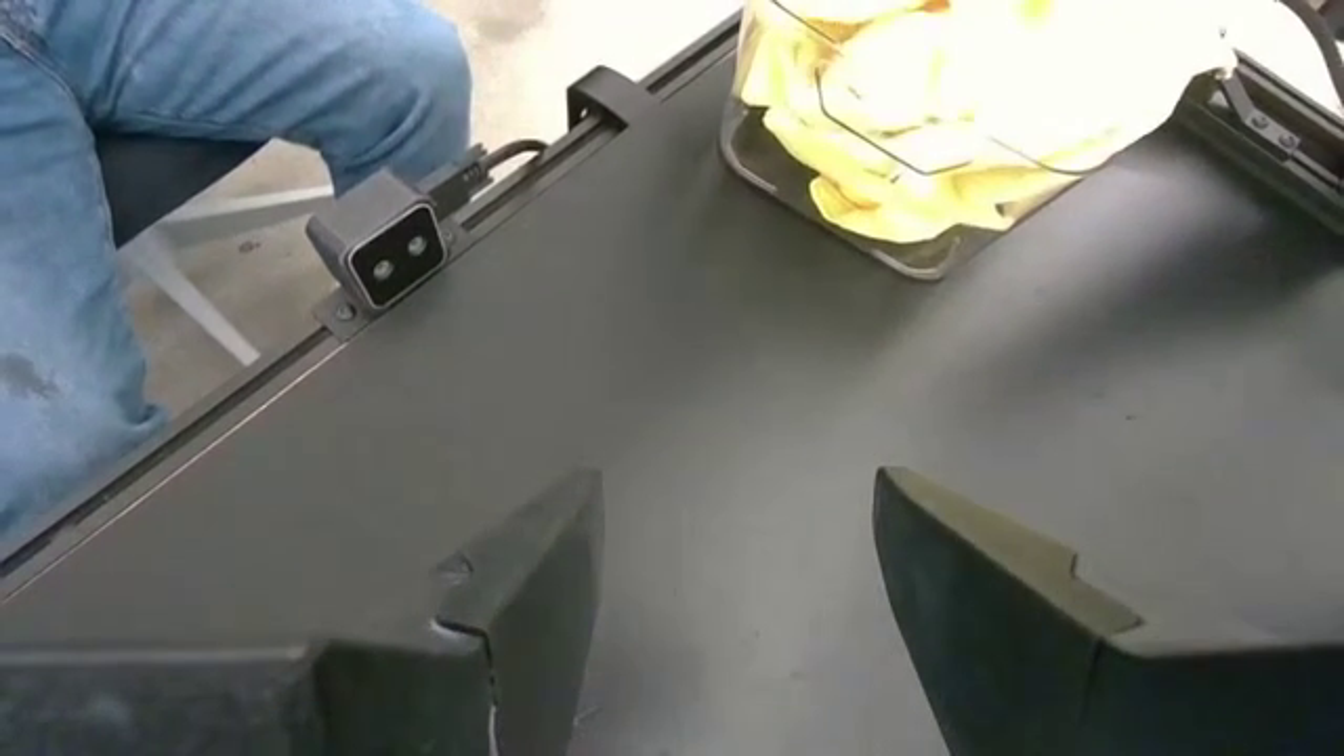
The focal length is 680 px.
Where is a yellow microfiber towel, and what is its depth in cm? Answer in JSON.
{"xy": [950, 103], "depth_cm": 26.8}
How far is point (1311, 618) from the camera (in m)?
0.32
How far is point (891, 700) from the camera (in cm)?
27.9
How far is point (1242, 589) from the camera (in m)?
0.32
